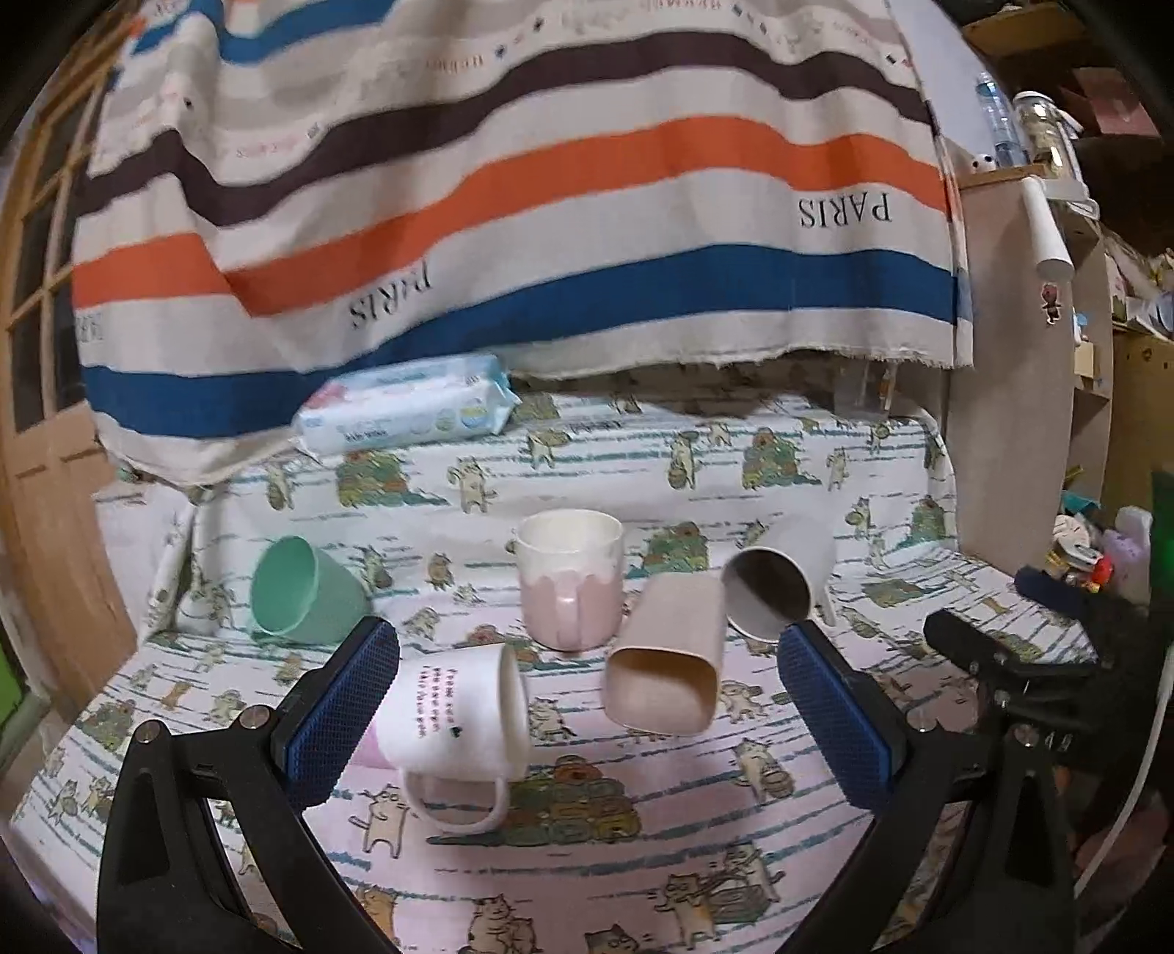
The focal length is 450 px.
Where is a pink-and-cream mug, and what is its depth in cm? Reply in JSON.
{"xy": [572, 576], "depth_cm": 30.7}
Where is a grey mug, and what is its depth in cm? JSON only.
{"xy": [778, 579], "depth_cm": 39.7}
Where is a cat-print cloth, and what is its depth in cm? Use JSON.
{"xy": [661, 845], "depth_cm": 17.1}
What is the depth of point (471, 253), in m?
0.394
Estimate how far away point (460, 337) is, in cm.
44.0
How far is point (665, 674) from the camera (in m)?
0.300
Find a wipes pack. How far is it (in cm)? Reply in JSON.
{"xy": [407, 403], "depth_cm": 36.8}
